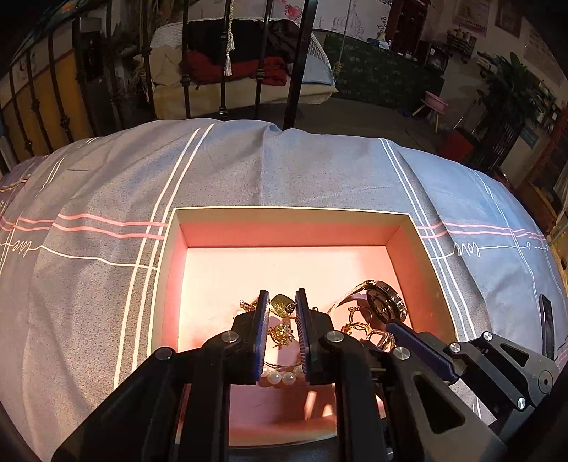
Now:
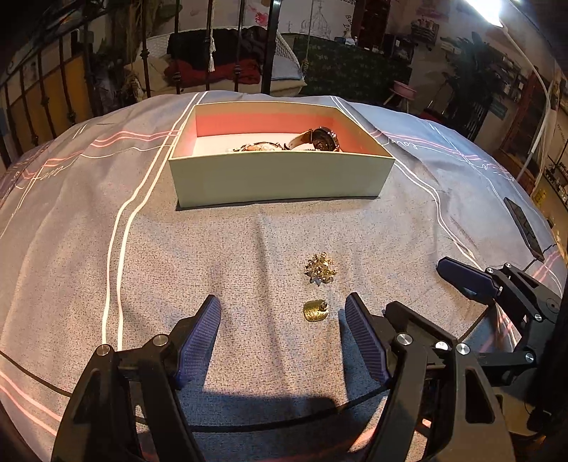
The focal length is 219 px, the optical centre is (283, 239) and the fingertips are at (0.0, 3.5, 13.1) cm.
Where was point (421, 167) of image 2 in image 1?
[483, 309]
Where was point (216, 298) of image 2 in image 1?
out of view
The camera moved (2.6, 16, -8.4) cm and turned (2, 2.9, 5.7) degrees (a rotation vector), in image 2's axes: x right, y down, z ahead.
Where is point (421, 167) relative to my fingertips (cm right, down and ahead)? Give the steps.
Same point in image 1: (483, 309)
Lens distortion: too large to triangulate
Depth by eye: about 24.6 cm
Right of the camera: about 19.1 cm
Down from the camera: about -9.9 cm
From the fingertips = (right, down, depth) - fingertips = (19.1, -9.9, 24.6) - (0.0, 3.5, 13.1) = (19.1, -13.4, 11.5) cm
Between the fingers? no
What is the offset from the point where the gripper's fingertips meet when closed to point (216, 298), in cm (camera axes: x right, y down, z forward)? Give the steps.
Same point in image 1: out of view, so can't triangulate
Depth by eye: about 11.1 cm
Right of the camera: about -3.6 cm
Down from the camera: about 3.2 cm
From the fingertips = (right, down, depth) - fingertips = (-3.6, 3.2, 11.1) - (0.0, 3.5, 13.1) = (-3.6, -0.3, -2.0) cm
Between the fingers? maybe
